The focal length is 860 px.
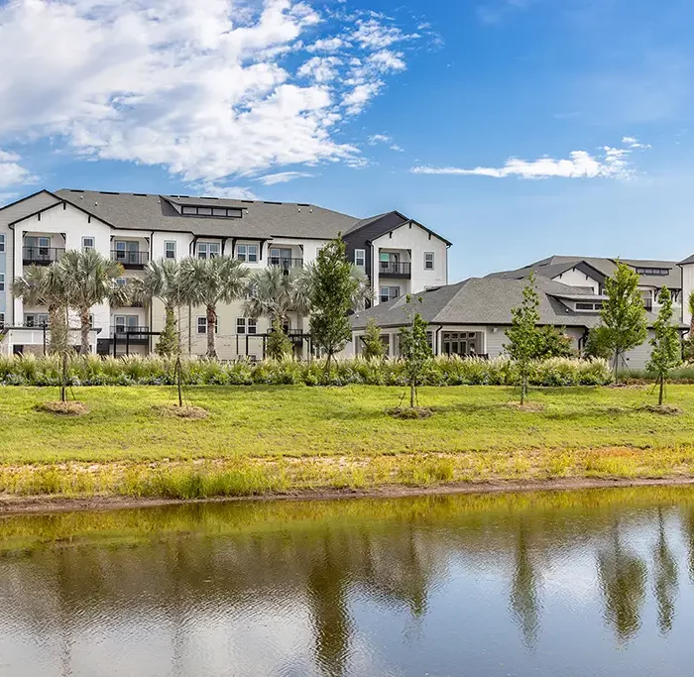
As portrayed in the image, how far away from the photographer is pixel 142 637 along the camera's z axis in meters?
9.04

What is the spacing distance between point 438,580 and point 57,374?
21.1 m

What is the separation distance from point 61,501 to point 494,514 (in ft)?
25.7

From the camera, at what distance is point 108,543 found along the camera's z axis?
1305cm

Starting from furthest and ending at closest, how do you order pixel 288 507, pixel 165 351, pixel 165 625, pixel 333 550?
pixel 165 351 > pixel 288 507 > pixel 333 550 > pixel 165 625

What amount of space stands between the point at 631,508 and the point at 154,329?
52048 mm

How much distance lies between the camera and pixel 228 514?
50.4 ft

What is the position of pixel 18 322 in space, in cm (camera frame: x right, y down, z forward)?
(-2289, -110, 6012)

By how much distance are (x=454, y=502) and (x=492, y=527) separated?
7.79 ft

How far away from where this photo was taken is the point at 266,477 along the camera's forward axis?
17.4m

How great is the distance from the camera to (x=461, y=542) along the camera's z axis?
1314 centimetres

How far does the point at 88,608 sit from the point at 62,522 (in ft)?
16.1

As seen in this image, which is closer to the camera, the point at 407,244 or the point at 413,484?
the point at 413,484

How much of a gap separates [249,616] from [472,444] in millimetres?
13175

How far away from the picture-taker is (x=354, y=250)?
67.8 meters

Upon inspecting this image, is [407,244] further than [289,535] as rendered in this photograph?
Yes

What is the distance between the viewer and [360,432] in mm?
22953

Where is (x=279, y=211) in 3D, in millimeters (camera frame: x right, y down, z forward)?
(-5658, -10573, 71938)

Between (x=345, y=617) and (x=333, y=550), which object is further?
(x=333, y=550)

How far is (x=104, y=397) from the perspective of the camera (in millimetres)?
25938

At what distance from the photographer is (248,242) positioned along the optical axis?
66.4 metres

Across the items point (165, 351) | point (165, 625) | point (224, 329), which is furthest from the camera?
point (224, 329)

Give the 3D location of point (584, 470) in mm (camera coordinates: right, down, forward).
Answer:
(5320, 2954, 19344)
